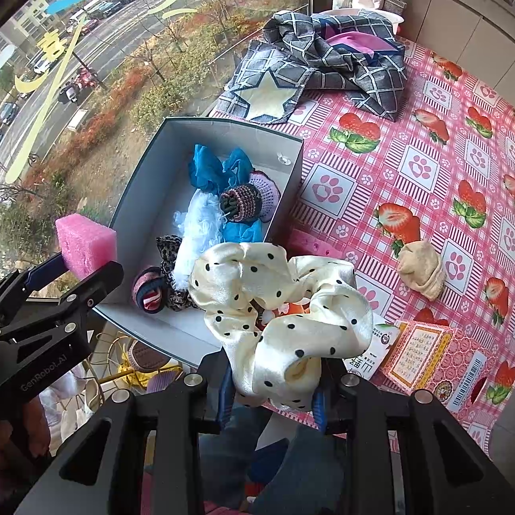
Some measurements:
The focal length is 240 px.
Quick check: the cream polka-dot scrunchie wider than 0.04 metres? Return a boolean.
true
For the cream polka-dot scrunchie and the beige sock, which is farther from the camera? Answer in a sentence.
My answer is the beige sock.
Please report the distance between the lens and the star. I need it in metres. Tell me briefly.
Depth: 0.353 metres.
